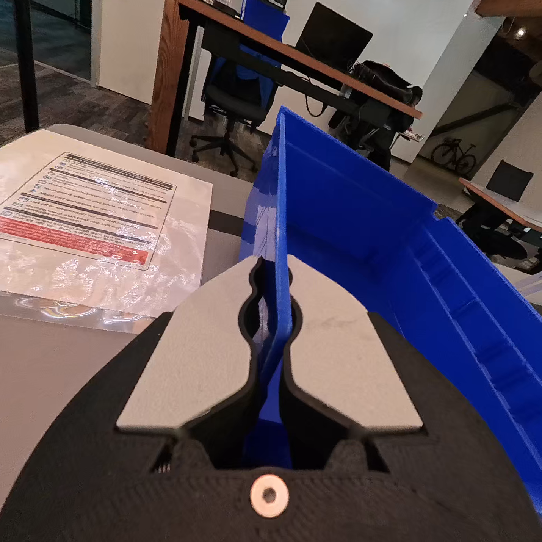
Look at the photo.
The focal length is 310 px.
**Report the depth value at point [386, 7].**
about 3.707 m

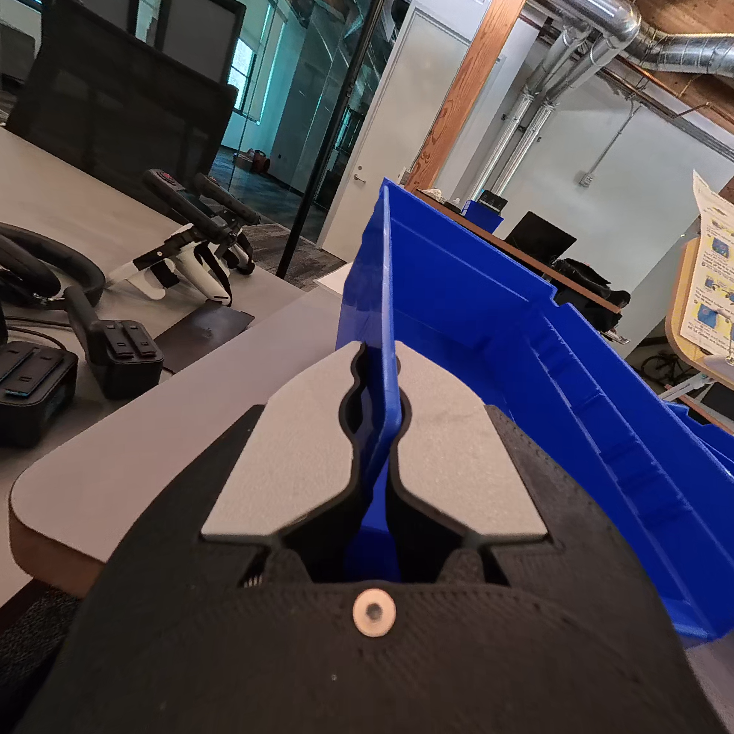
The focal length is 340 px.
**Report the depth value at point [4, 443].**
about 0.269 m

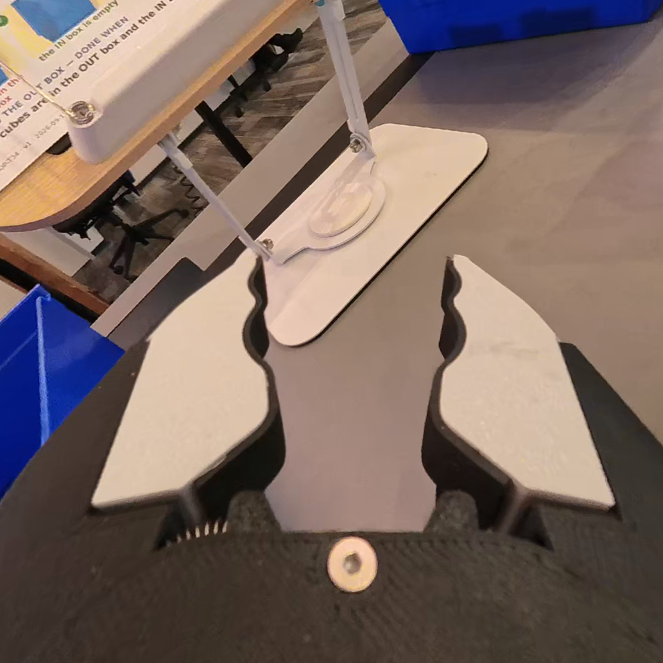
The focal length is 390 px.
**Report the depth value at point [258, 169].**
about 0.515 m

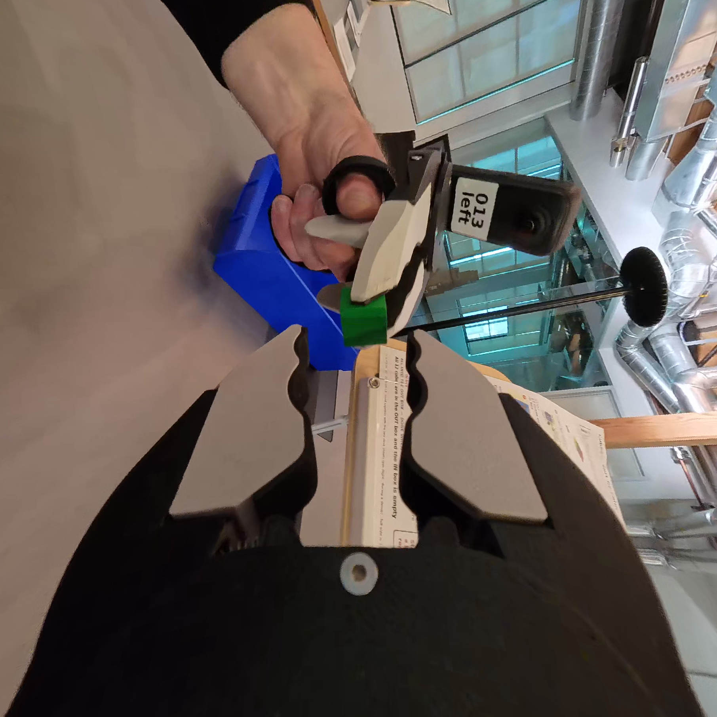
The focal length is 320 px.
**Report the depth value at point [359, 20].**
about 1.842 m

